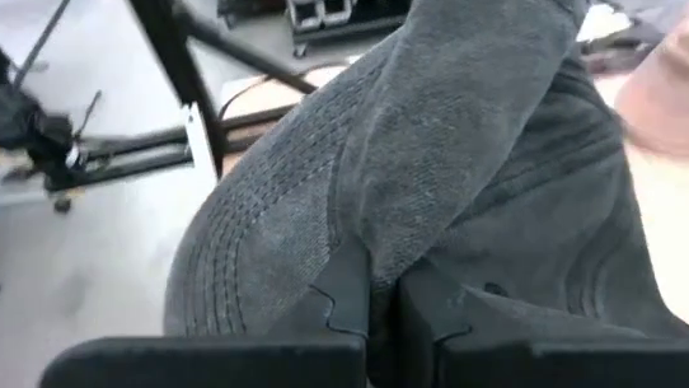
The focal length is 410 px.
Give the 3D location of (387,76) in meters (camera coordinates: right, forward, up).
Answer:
(0.012, 0.117, 0.033)

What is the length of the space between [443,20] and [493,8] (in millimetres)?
14

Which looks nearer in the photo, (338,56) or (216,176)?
(216,176)

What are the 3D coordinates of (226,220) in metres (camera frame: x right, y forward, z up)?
(-0.039, 0.134, -0.009)

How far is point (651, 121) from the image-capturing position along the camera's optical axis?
1.758 ft

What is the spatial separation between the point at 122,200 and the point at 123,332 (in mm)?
601

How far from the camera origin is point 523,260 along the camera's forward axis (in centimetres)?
12.4

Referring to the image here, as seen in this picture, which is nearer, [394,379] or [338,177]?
[394,379]

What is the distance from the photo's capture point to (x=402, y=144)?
0.105 metres

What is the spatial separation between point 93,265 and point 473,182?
1.695m

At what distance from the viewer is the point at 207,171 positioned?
56.0 cm

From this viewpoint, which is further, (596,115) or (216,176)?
(216,176)

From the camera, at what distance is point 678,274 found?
0.456 m

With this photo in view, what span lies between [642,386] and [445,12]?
0.342 ft

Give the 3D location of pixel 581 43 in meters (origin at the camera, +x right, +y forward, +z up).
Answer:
(0.400, 0.697, 0.254)

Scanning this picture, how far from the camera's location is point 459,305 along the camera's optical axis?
0.068 m

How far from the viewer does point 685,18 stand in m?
0.532

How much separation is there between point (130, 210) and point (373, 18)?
5.022ft

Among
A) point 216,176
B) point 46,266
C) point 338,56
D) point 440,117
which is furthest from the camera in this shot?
point 338,56

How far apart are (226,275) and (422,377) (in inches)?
3.07

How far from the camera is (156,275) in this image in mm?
1425

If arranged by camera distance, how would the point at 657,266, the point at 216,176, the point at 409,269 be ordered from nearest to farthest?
the point at 409,269, the point at 657,266, the point at 216,176

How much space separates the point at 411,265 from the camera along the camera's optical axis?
86 millimetres
